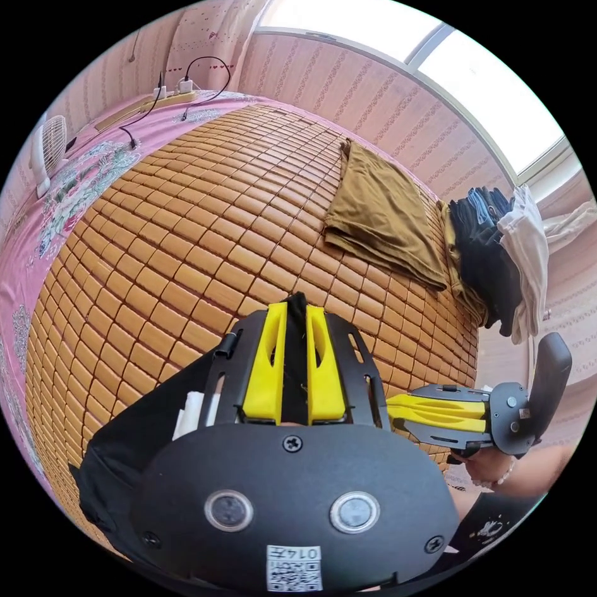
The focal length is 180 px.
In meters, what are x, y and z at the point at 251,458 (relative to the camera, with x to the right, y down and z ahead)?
(-0.014, 0.047, 0.039)

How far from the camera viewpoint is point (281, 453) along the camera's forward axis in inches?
1.62

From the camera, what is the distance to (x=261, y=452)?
4.1 centimetres

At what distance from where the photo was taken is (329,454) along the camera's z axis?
0.041m

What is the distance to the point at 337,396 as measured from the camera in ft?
0.213

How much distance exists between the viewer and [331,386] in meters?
0.069

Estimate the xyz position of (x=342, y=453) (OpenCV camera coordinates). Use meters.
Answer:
(0.013, 0.047, 0.041)

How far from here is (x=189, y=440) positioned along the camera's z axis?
40mm

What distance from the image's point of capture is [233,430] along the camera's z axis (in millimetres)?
46

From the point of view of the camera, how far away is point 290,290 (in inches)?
9.44

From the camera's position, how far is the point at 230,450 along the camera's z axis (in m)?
0.040

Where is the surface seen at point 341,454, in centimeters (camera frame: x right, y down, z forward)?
(1.3, 4.7, 4.0)
